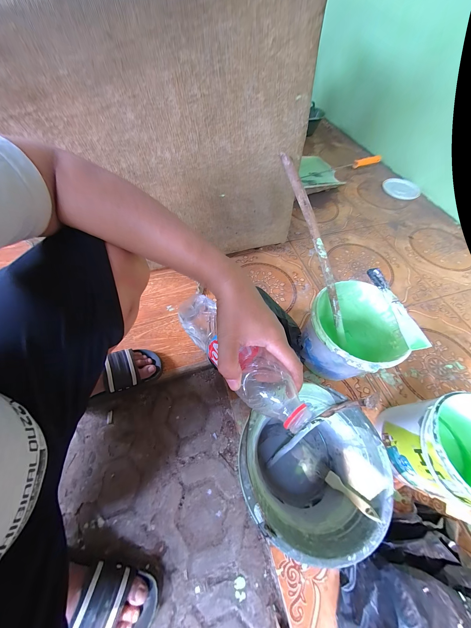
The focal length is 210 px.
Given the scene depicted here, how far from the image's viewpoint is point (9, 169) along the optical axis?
0.189 m

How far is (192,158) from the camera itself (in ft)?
1.525

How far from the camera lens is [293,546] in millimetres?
306

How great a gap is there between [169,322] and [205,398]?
253 mm

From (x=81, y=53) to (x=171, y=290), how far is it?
514 mm

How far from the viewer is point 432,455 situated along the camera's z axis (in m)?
0.361

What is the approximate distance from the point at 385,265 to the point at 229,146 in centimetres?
69.7

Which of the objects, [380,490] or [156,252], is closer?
[156,252]

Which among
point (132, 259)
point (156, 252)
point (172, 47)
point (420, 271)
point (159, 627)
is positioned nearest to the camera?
point (156, 252)

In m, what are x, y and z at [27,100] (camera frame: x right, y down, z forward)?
(-0.342, -0.351, 0.349)

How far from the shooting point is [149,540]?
0.440m

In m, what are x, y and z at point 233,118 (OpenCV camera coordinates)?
(-0.005, -0.386, 0.418)

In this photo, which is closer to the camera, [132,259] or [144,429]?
[132,259]

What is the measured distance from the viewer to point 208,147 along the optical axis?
45.1cm

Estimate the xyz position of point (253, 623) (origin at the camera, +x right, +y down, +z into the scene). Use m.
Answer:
(0.032, 0.560, 0.383)

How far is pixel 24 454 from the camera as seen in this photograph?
0.819 ft

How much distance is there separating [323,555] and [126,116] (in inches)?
30.70

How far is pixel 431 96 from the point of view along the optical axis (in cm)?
125.7

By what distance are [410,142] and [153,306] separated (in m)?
1.993

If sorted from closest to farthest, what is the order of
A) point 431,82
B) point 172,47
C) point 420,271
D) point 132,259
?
point 132,259 → point 172,47 → point 420,271 → point 431,82

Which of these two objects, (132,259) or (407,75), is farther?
(407,75)

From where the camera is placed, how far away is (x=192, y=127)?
417mm

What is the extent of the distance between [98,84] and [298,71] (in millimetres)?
346
